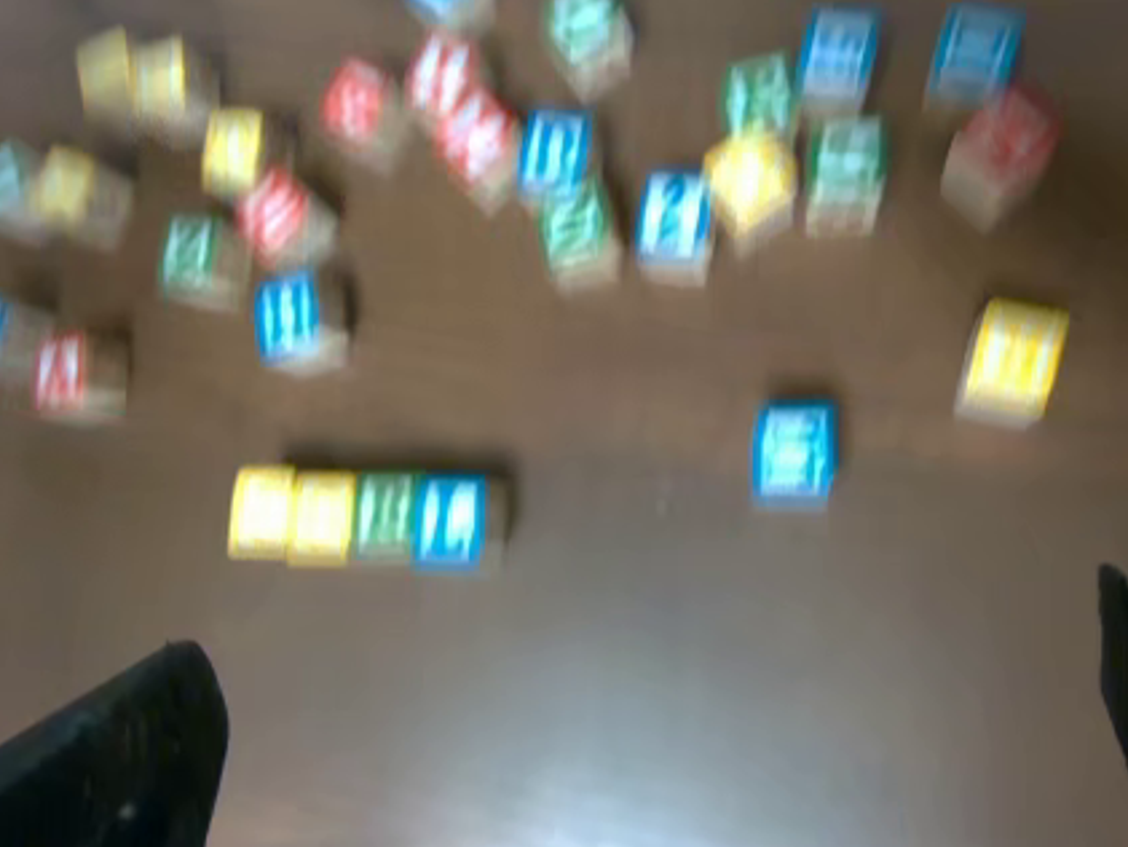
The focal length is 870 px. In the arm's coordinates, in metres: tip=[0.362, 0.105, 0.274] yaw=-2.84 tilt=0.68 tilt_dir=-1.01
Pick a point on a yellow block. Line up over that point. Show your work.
Yellow block: at (261, 510)
Where the gripper would land: (766, 607)
Error right in the image ≈ -0.221 m
Error up in the image ≈ 0.038 m
Image right, in the arm's axes = (cos(yaw), sin(yaw)) = (cos(-2.84), sin(-2.84)) = (-0.955, -0.297)
Image up, in the arm's axes = (-sin(yaw), cos(yaw)) = (0.297, -0.955)
Move = error right * image right + error up * image up = -0.221 * (-0.955, -0.297) + 0.038 * (0.297, -0.955) = (0.222, 0.029) m
New position = tip + move = (0.362, 0.105) + (0.222, 0.029) = (0.584, 0.134) m
Length of the move = sqrt(0.222^2 + 0.029^2) = 0.224 m
Lined up already (within 0.02 m)? 0.224 >= 0.02, so no
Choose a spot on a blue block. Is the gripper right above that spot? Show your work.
Blue block: at (797, 422)
Where the gripper would land: (766, 607)
Error right in the image ≈ 0.015 m
Error up in the image ≈ 0.073 m
Image right, in the arm's axes = (cos(yaw), sin(yaw)) = (cos(-2.84), sin(-2.84)) = (-0.955, -0.297)
Image up, in the arm's axes = (-sin(yaw), cos(yaw)) = (0.297, -0.955)
Move = error right * image right + error up * image up = 0.015 * (-0.955, -0.297) + 0.073 * (0.297, -0.955) = (0.007, -0.074) m
New position = tip + move = (0.362, 0.105) + (0.007, -0.074) = (0.369, 0.031) m
Length of the move = sqrt(0.007^2 + (-0.074)^2) = 0.074 m
Lined up (within 0.02 m)? 0.074 >= 0.02, so no
